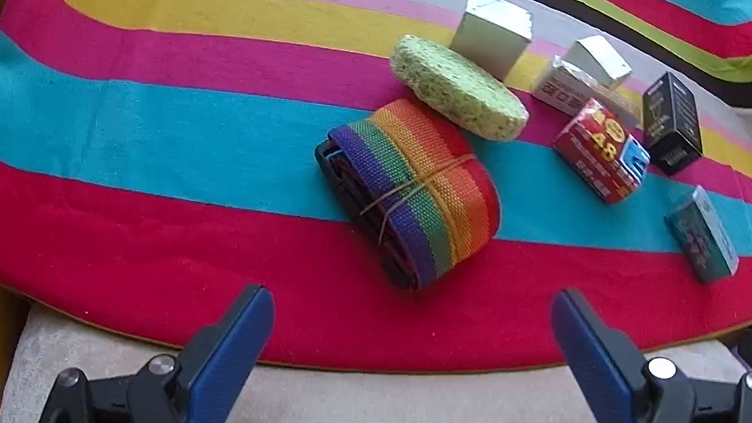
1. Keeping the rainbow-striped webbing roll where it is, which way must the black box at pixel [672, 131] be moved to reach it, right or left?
Left
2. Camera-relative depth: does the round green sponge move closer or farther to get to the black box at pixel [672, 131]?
Farther
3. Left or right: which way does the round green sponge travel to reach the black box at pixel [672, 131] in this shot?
Right
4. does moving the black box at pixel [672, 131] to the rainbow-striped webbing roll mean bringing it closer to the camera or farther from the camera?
Closer
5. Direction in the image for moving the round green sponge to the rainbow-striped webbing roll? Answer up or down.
Down
